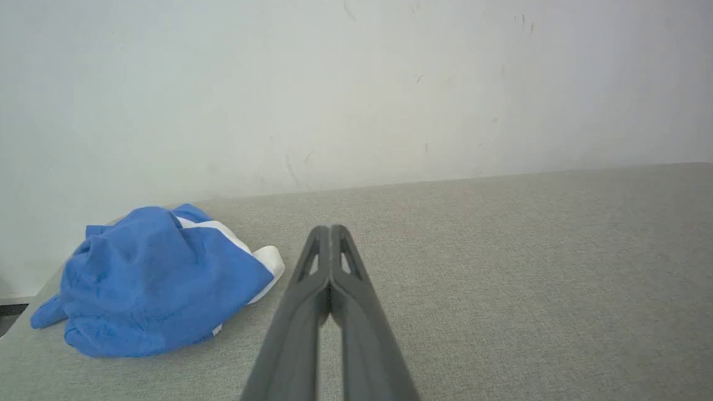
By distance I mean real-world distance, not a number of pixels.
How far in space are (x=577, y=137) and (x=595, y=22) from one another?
0.217 m

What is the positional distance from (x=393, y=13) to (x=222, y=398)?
1.663 feet

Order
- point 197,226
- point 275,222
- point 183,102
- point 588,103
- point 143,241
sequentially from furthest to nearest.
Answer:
point 588,103 → point 183,102 → point 275,222 → point 197,226 → point 143,241

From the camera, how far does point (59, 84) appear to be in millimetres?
436

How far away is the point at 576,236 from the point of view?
0.335 meters

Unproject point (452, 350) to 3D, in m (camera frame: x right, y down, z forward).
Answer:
(0.069, 0.111, 0.229)

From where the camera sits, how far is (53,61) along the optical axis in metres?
0.416

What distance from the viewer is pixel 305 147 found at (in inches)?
22.02

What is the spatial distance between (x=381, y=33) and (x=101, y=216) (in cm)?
64.5

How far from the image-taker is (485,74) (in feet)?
1.721

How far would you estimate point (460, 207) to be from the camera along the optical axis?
1.290 ft

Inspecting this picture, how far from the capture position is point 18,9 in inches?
14.57

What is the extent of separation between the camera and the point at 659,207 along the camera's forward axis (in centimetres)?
38.8

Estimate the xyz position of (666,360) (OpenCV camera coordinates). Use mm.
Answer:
(225, 116, 220)

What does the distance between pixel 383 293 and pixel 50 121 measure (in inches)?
24.22

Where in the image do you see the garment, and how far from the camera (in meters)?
(155,284), 0.207 meters

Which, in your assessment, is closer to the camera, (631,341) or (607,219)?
(631,341)

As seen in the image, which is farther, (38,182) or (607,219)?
(38,182)
